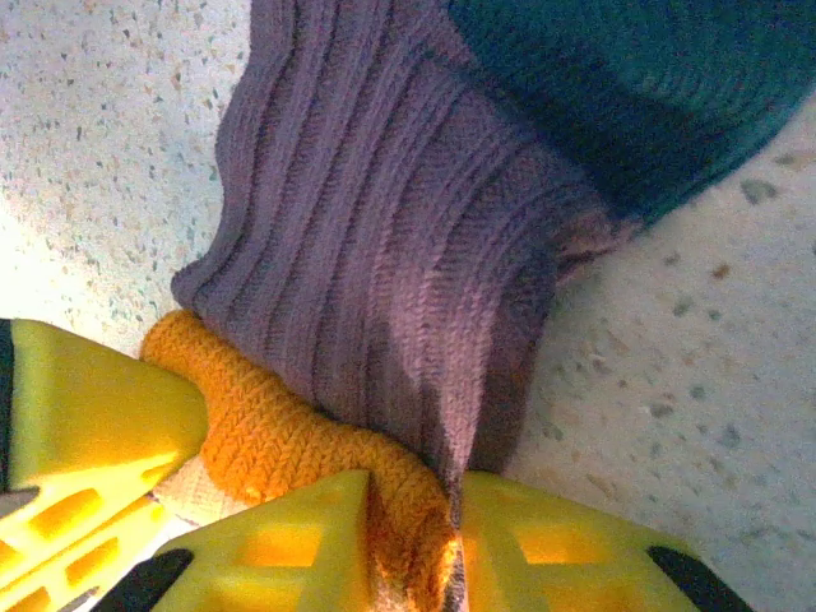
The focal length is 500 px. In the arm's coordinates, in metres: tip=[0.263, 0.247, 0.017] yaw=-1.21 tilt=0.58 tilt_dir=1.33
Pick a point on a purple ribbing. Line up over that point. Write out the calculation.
Purple ribbing: pixel (384, 255)
Spot straight below the gripper: (417, 496)
Error right in the picture ~ 0.000 m
Error up in the picture ~ 0.045 m
Picture right, in the arm's axes = (cos(yaw), sin(yaw)) = (cos(-1.21), sin(-1.21)) = (0.353, -0.936)
Picture up, in the arm's axes = (-sin(yaw), cos(yaw)) = (0.936, 0.353)
Move = error right * picture right + error up * picture up = 0.000 * (0.353, -0.936) + 0.045 * (0.936, 0.353) = (0.042, 0.016) m
New position = tip + move = (0.263, 0.247) + (0.042, 0.016) = (0.305, 0.263) m
Length of the move = sqrt(0.042**2 + 0.016**2) = 0.045 m
Lined up before moving (within 0.02 m)? 0.045 >= 0.02, so no
